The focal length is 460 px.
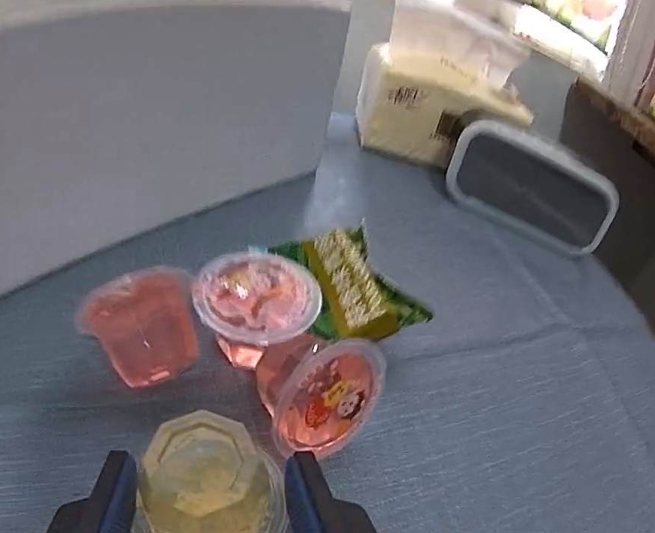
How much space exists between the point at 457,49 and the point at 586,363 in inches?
10.21

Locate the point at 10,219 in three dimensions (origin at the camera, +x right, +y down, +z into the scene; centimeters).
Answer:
(-12.6, -2.4, 15.7)

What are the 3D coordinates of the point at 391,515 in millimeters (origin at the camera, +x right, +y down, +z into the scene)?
(26, 86, 147)

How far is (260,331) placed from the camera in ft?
0.50

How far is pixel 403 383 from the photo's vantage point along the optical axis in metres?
0.20

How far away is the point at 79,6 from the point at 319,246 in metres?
0.14

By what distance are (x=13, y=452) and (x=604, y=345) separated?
33.0cm

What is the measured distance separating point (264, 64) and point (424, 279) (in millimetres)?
144

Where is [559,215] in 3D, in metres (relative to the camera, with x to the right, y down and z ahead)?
(0.184, -0.045, 0.330)

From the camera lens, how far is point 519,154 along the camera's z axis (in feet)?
1.04

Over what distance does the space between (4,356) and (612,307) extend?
0.39 m

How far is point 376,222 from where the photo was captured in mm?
293

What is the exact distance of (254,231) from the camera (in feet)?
0.83

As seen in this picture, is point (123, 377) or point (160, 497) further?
point (123, 377)

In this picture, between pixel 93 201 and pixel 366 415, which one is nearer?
pixel 366 415

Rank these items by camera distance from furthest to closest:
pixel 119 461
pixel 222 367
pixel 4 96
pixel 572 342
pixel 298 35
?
1. pixel 572 342
2. pixel 298 35
3. pixel 222 367
4. pixel 4 96
5. pixel 119 461

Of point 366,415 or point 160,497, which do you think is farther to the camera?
point 366,415

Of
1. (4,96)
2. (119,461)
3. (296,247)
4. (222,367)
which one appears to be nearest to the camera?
(119,461)

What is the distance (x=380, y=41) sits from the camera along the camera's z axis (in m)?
0.50

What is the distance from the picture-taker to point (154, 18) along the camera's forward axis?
0.16m

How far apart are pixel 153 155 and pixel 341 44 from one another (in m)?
0.14

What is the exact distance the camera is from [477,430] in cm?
18.7

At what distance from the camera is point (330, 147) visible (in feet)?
1.21
